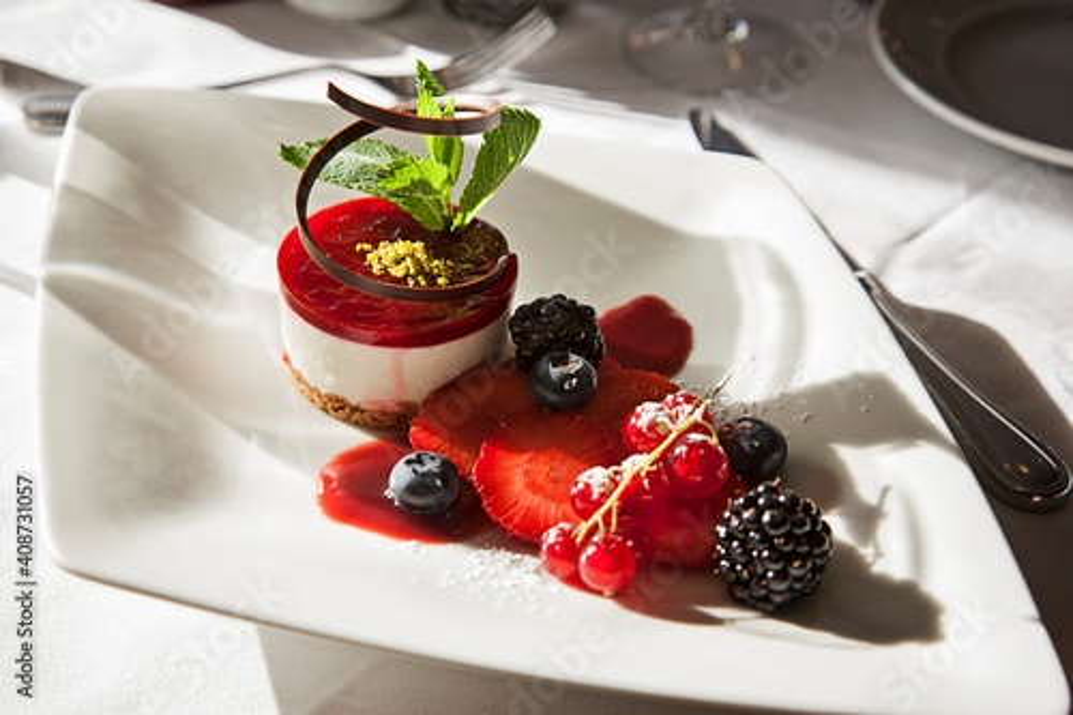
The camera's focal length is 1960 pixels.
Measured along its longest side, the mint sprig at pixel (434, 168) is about 2 inches.
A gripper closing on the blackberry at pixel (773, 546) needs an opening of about 1 inch.
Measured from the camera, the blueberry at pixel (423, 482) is 17 inches away.
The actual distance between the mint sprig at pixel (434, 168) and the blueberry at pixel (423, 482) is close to 3 inches.
